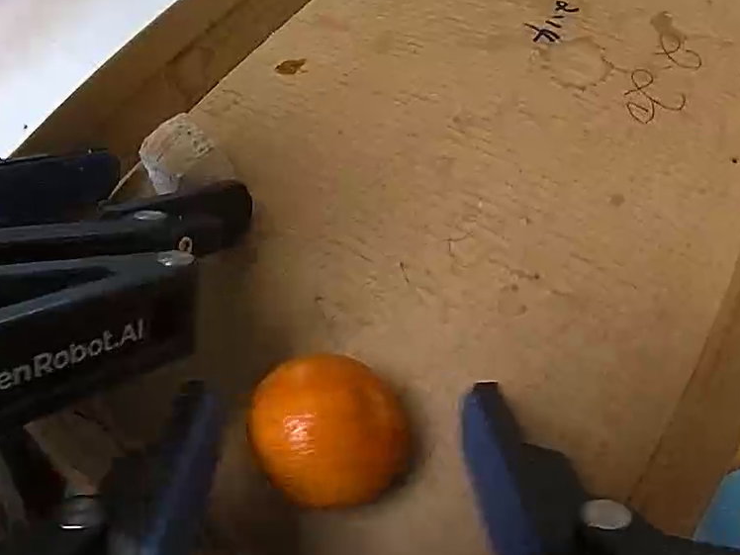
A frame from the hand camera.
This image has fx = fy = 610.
the orange width estimate (millimetres) = 35
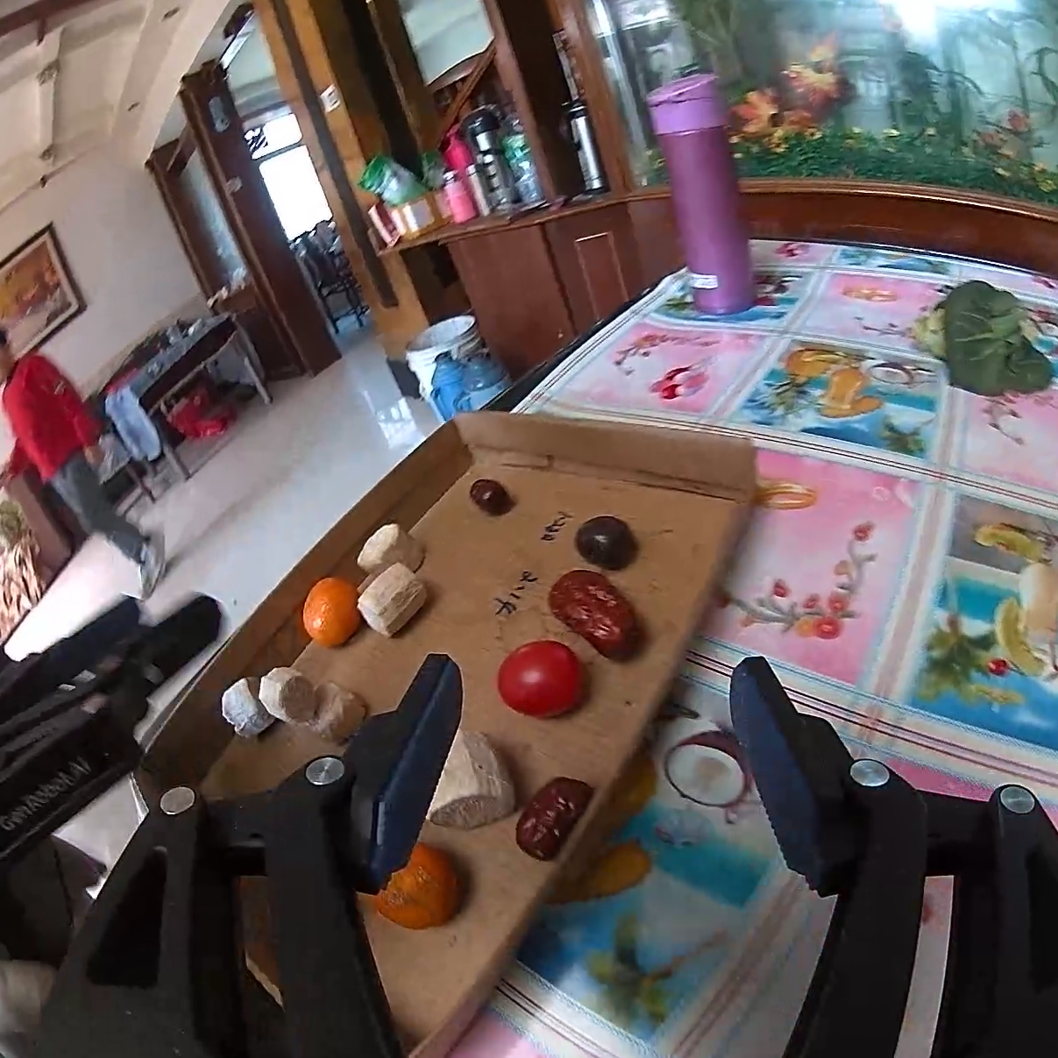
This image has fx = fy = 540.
the red fruit near x=540, y=676 width estimate (millimetres) = 33
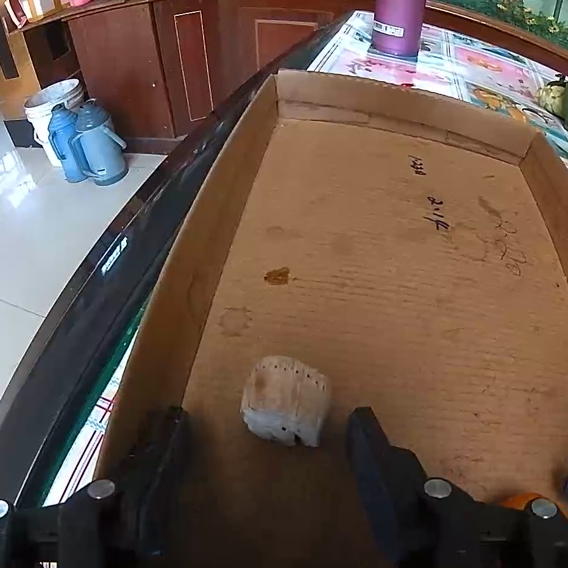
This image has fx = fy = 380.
the beige ridged chunk near x=287, y=397 width estimate (millimetres) = 27
